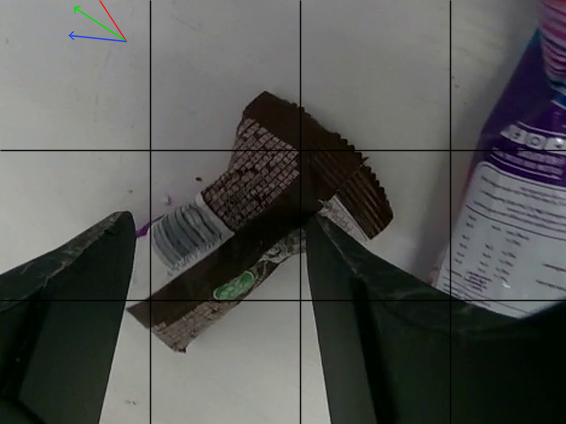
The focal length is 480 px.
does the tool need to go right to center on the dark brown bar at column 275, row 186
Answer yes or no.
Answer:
Yes
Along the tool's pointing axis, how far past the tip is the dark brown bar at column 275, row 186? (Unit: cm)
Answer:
0.9 centimeters ahead.
